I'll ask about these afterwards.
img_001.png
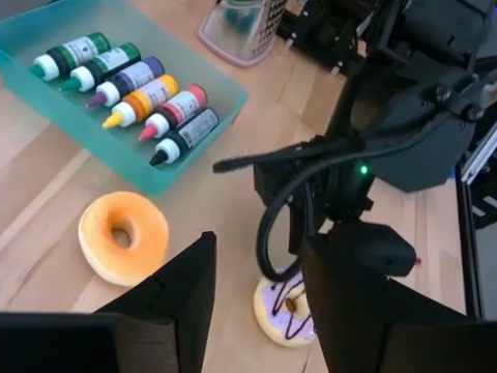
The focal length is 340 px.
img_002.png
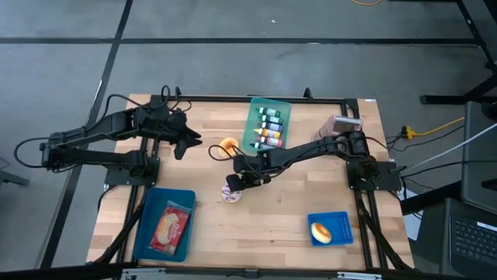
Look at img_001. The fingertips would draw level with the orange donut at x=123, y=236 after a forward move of 20.9 cm.
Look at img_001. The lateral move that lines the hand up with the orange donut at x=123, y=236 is 11.7 cm left.
